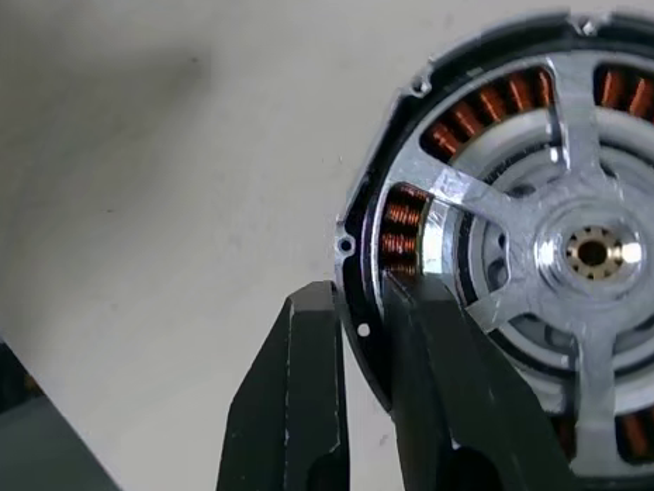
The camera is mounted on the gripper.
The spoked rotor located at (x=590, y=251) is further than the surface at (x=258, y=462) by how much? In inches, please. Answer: 1.3in
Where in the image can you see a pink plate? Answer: no pink plate in this image
